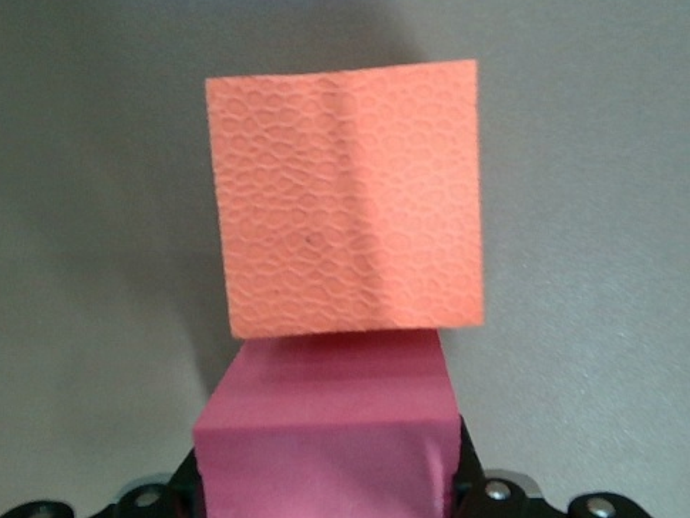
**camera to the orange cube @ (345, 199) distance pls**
121 millimetres

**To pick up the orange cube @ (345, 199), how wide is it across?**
58 millimetres

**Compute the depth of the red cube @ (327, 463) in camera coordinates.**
127 millimetres

